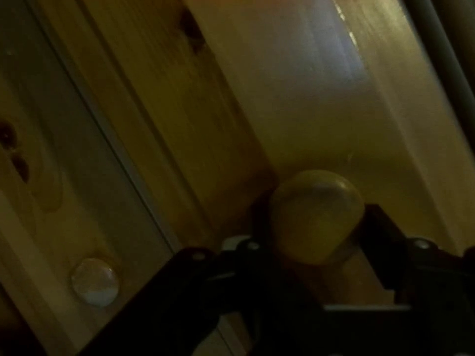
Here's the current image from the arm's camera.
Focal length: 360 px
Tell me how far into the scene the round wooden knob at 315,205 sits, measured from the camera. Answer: 15.9 centimetres
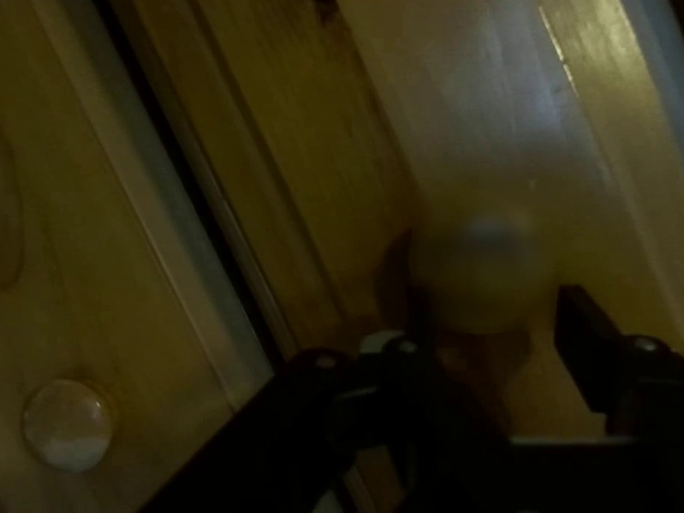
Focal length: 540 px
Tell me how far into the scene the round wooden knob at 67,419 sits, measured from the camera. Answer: 25.0 centimetres
